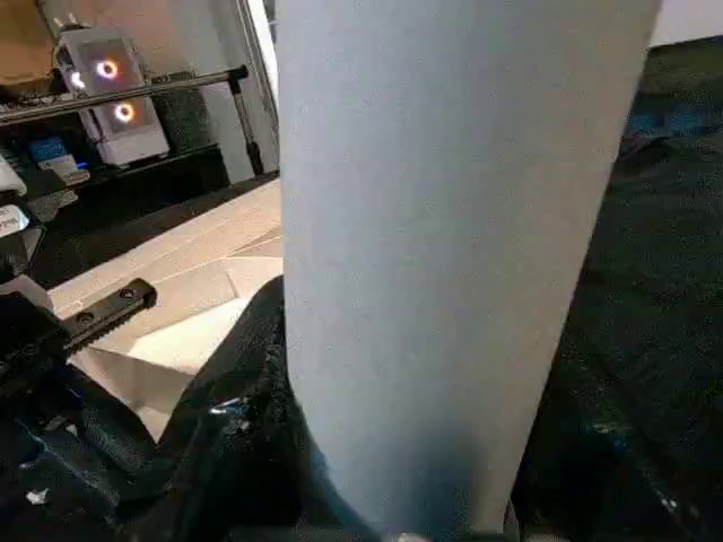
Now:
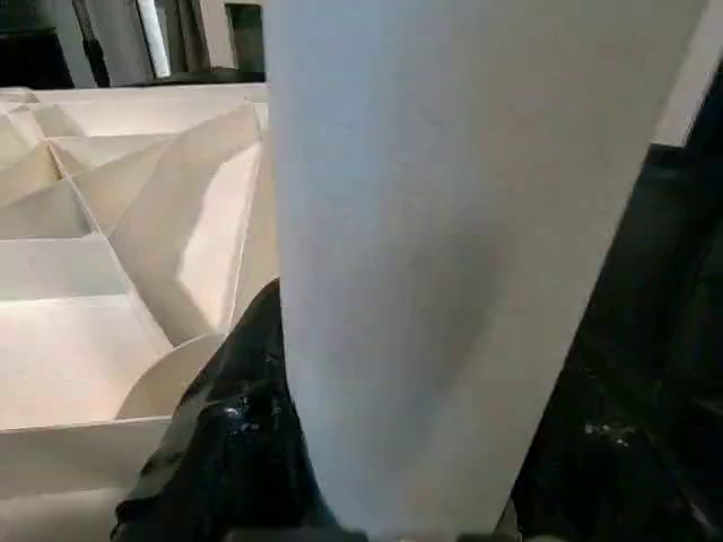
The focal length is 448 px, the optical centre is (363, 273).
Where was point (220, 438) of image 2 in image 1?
on the gripper
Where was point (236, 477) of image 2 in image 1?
on the gripper
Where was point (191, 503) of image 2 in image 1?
on the gripper
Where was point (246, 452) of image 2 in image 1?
on the gripper
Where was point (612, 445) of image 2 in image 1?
on the gripper
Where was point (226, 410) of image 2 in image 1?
on the gripper
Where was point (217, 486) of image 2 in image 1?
on the gripper
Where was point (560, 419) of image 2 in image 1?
on the gripper
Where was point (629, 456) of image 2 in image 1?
on the gripper
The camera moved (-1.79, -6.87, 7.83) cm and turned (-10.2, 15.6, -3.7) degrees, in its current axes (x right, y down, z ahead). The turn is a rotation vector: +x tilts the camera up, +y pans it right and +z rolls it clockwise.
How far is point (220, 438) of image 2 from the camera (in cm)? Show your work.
In image 1: it moves with the camera, so can't triangulate
Estimated depth ≈ 6.2 cm
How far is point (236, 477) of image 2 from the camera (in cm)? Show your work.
In image 1: it moves with the camera, so can't triangulate
Estimated depth ≈ 6.5 cm
